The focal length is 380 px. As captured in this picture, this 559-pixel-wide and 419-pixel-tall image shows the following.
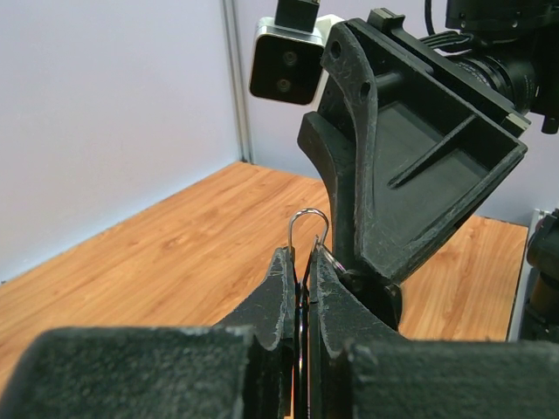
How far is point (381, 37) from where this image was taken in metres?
0.173

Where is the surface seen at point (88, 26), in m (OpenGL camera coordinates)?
(-0.330, 0.318, -0.677)

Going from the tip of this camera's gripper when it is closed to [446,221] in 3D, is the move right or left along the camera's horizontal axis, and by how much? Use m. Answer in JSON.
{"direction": "right", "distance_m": 0.050}

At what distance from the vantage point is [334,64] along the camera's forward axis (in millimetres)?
179

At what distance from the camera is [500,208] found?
75.5 centimetres

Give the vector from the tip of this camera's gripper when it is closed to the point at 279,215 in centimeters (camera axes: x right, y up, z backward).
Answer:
(-0.9, 0.7, -62.1)

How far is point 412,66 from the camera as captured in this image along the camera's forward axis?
16.0cm

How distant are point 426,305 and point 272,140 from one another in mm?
638

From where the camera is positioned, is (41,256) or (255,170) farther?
(255,170)

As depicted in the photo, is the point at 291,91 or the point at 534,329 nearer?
the point at 291,91

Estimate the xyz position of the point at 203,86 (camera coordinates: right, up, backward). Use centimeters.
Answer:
(-17.9, 29.1, -91.0)

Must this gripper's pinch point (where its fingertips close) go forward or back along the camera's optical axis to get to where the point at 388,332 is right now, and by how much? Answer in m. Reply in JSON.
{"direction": "back", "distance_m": 0.073}

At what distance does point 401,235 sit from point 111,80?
0.746 m

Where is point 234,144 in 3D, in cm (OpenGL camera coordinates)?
(-12.1, 17.8, -104.7)

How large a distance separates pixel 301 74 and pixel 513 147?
127 mm

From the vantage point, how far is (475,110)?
147 mm

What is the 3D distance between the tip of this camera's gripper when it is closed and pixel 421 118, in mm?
80

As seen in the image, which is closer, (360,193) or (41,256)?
(360,193)

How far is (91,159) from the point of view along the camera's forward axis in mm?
734

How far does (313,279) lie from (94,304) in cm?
56.0

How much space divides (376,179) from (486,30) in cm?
13.5

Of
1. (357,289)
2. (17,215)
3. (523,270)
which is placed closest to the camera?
(357,289)

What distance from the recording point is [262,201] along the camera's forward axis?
82.6 cm

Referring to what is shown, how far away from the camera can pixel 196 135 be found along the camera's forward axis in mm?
927

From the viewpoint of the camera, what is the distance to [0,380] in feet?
1.547

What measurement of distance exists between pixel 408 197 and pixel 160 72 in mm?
788

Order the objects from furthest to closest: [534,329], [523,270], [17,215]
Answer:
[17,215] → [523,270] → [534,329]
